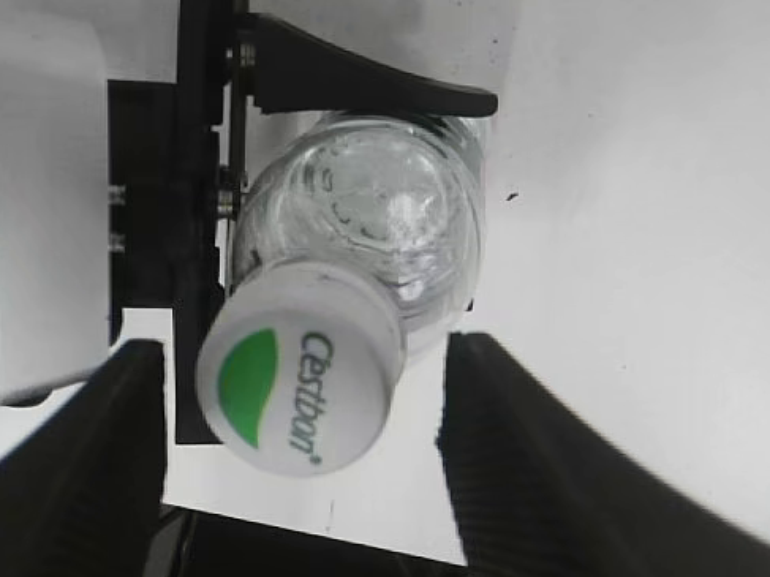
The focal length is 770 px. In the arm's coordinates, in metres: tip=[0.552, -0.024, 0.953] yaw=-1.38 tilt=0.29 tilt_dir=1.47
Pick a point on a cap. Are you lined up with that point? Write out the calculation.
Cap: at (298, 389)
Spot straight below the gripper: (306, 393)
Offset right in the picture ≈ -0.001 m
Offset up in the picture ≈ 0.001 m
Picture right, in the arm's axes = (cos(yaw), sin(yaw)) = (cos(-1.38), sin(-1.38)) = (0.190, -0.982)
Picture up, in the arm's axes = (-sin(yaw), cos(yaw)) = (0.982, 0.190)
Move = offset right * picture right + offset up * picture up = -0.001 * (0.190, -0.982) + 0.001 * (0.982, 0.190) = (0.001, 0.001) m
Target = tip + move = (0.552, -0.024) + (0.001, 0.001) = (0.553, -0.023) m
Length of the move = sqrt(0.001^2 + 0.001^2) = 0.001 m
Lined up (within 0.02 m)? 0.001 < 0.02, so yes
